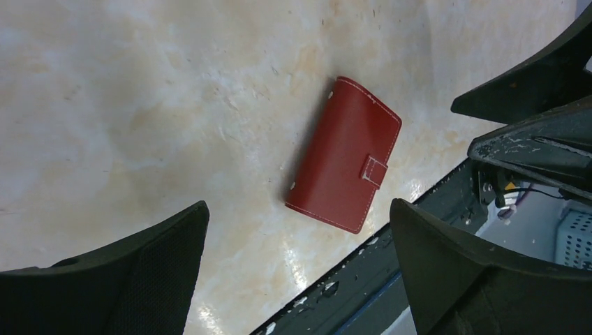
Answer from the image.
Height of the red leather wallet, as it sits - 1.0 inches.
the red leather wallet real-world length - 4.1 inches.
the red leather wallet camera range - 8.8 inches.
